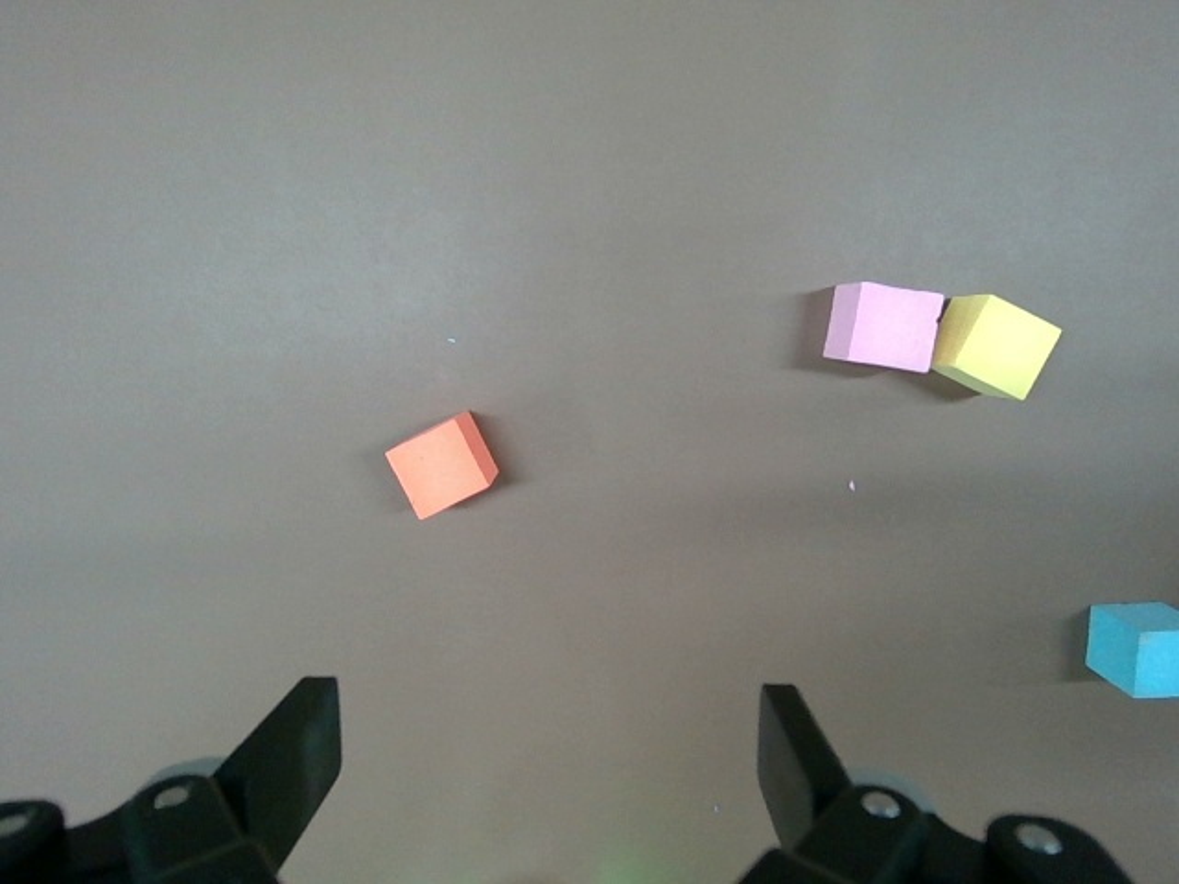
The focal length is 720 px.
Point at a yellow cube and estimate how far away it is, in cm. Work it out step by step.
Position in the image: (992, 345)
Edges: (941, 322), (1041, 369)
Span in pixels = √((1041 - 941)² + (369 - 322)²) = 110 px
True span ≈ 8.1 cm
Depth = focal length · true span / span in pixels = 720 · 8.1 / 110 = 53.0 cm
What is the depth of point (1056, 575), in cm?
63.0
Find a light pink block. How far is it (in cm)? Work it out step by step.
Position in the image: (881, 323)
Edges: (831, 317), (934, 333)
Span in pixels = √((934 - 831)² + (333 - 317)²) = 104 px
True span ≈ 7.8 cm
Depth = focal length · true span / span in pixels = 720 · 7.8 / 104 = 54.0 cm
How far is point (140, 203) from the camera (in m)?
0.57
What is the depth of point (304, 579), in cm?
61.4
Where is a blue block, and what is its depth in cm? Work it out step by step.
Position in the image: (1132, 654)
Edges: (1132, 604), (1132, 695)
Span in pixels = 695 - 604 = 91 px
True span ≈ 8.1 cm
Depth = focal length · true span / span in pixels = 720 · 8.1 / 91 = 64.1 cm
